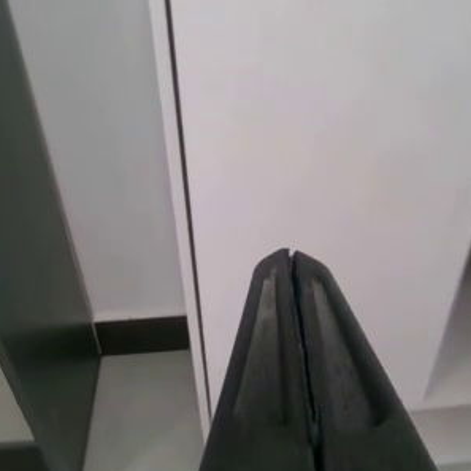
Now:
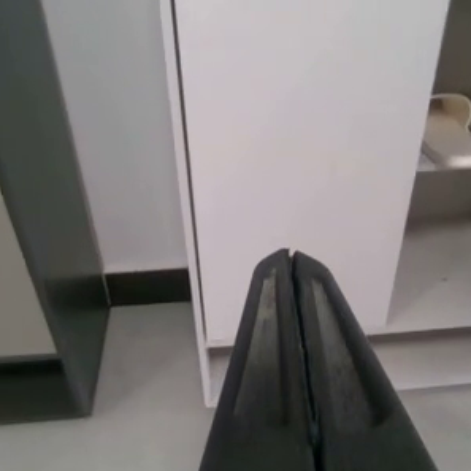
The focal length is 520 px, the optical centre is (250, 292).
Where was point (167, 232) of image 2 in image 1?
[168, 274]
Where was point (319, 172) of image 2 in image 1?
[355, 239]
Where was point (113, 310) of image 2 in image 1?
[104, 361]
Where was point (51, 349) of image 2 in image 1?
[24, 429]
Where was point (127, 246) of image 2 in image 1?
[121, 291]
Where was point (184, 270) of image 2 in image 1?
[185, 317]
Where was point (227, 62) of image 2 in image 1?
[243, 111]
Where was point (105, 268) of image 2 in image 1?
[94, 316]
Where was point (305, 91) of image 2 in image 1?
[342, 145]
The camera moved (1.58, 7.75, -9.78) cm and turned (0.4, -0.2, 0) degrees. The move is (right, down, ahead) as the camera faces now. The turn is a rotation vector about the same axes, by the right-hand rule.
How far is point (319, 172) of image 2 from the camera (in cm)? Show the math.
Same point in image 1: (355, 239)
Lens distortion: small
Without the rotation = (355, 239) rotated by (-0.4, 0.2, 0) degrees = (357, 243)
Disparity in y = 243 − 172 = 71 px
Pixels from centre = 243 − 292 = -49 px
Depth = (focal length × move down − pixels from centre × move ahead) ÷ disparity = (520 × 7.75 − (-49) × (-9.78)) ÷ 71 = (4030 − 479.22) ÷ 71 = 3550.78 ÷ 71 = 50.0 cm
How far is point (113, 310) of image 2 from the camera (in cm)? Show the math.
Same point in image 1: (104, 361)
Lens distortion: small
Without the rotation = (104, 361) rotated by (-0.4, 0.2, 0) degrees = (106, 365)
Disparity in y = 365 − 310 = 55 px
Pixels from centre = 365 − 292 = 73 px
Depth = (focal length × move down − pixels from centre × move ahead) ÷ disparity = (520 × 7.75 − 73 × (-9.78)) ÷ 55 = (4030 − (-713.94)) ÷ 55 = 4743.94 ÷ 55 = 86.3 cm
